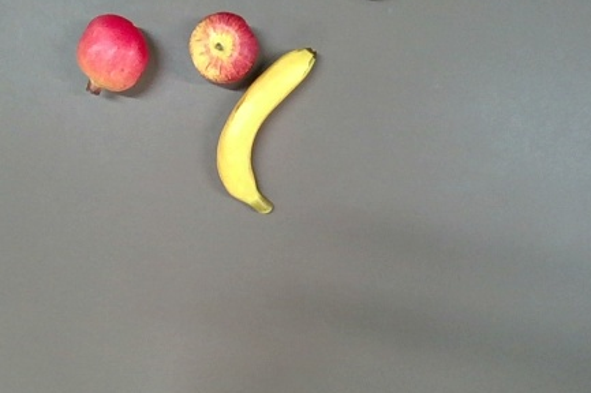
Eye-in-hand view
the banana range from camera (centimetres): 57.6
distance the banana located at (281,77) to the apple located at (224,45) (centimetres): 7.2
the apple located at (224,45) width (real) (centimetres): 7.2
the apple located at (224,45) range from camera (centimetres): 54.8
